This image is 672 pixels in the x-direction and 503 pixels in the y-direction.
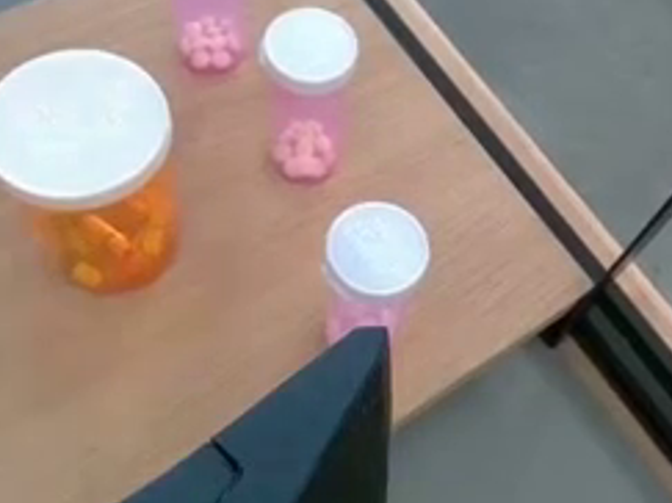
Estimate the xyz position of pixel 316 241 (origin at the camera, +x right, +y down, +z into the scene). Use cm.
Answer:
(-0.5, -0.3, 29.6)

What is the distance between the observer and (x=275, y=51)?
253 millimetres

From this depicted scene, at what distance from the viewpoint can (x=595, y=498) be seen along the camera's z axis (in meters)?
0.308

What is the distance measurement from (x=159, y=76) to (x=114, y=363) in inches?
4.10

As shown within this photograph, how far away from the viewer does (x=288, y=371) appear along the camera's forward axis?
10.88 inches

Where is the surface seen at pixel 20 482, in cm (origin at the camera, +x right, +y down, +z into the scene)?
(-8.4, 6.2, 25.9)

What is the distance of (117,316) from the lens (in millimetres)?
282

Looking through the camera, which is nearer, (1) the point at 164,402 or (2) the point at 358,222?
(2) the point at 358,222

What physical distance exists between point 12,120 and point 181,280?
75mm

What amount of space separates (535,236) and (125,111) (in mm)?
140

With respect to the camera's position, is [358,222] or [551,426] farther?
[551,426]

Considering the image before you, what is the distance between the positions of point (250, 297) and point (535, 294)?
0.091 metres

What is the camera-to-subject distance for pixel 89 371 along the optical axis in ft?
0.898

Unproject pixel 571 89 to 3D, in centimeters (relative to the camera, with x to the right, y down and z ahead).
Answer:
(30.4, -20.9, 113.3)

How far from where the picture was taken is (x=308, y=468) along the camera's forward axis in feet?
0.235

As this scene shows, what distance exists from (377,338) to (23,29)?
265 mm

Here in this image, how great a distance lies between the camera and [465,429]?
1.041ft

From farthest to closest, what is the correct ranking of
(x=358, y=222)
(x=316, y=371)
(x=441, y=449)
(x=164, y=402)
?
1. (x=441, y=449)
2. (x=164, y=402)
3. (x=358, y=222)
4. (x=316, y=371)

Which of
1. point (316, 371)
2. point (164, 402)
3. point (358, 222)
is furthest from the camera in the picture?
point (164, 402)

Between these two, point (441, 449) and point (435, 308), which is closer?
point (435, 308)

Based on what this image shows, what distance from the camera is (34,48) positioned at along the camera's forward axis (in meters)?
0.324

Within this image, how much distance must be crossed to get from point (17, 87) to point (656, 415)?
0.752 ft

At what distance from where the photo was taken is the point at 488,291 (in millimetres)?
292
